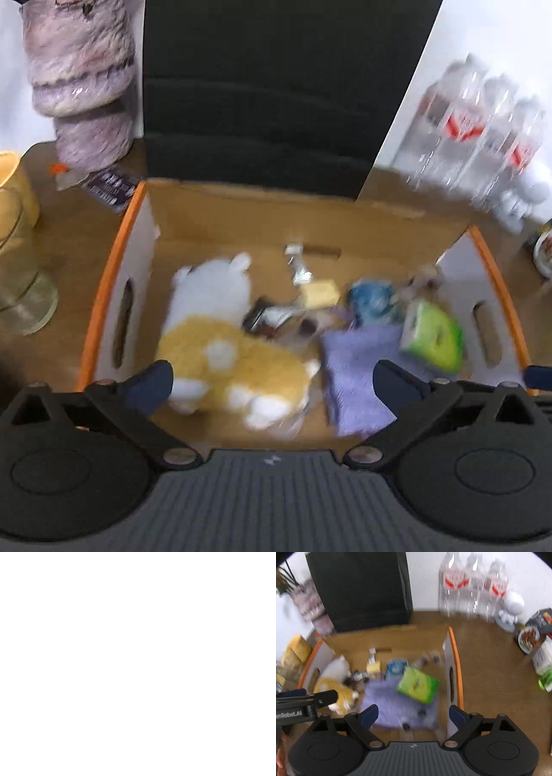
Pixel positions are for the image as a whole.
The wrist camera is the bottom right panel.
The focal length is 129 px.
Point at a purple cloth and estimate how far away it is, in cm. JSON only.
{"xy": [386, 700], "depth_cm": 23.0}
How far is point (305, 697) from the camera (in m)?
0.095
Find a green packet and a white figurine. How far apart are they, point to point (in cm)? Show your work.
Green packet: pixel (417, 686), depth ≈ 22.3 cm
White figurine: pixel (512, 607), depth ≈ 25.8 cm
Gap in the image plane ≈ 36.7 cm
Depth gap = 25.8 - 22.3 = 3.5 cm
Total distance = √(gap in the image plane² + depth gap²) = √(36.7² + 3.5²) = 36.9 cm
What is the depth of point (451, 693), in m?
0.213
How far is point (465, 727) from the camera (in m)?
0.071
